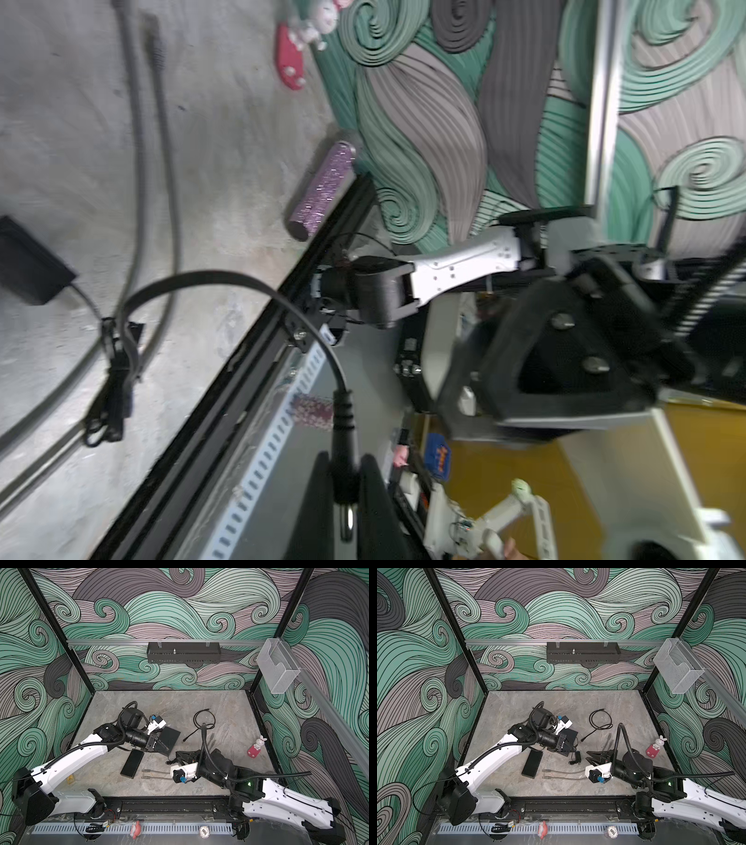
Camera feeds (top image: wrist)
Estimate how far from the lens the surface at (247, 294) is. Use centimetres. About 36.5 centimetres.
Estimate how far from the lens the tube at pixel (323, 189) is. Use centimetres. About 46.4 centimetres.
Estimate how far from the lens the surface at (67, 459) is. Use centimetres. About 20.2 centimetres.
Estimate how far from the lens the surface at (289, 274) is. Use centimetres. About 45.1 centimetres.
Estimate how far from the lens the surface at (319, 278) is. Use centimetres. About 46.6 centimetres.
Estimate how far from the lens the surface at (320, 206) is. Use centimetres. About 45.7 centimetres.
